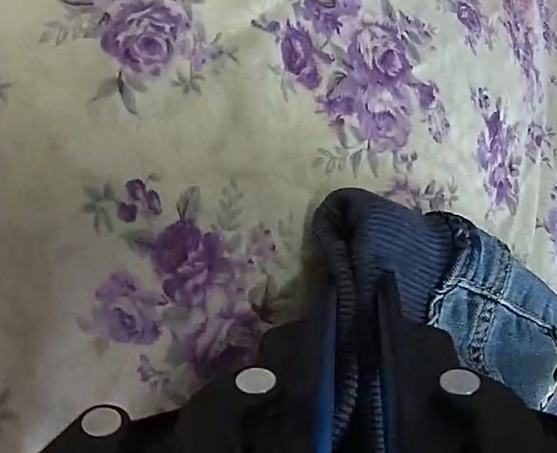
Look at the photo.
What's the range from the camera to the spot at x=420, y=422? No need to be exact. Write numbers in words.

seven centimetres

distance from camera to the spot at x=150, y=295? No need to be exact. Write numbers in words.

eleven centimetres

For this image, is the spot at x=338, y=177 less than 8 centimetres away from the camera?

no

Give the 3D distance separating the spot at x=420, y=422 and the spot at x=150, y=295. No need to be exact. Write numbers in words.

six centimetres

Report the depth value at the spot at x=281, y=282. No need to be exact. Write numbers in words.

thirteen centimetres

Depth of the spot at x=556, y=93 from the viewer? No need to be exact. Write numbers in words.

twenty-nine centimetres

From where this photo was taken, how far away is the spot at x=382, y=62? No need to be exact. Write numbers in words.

sixteen centimetres

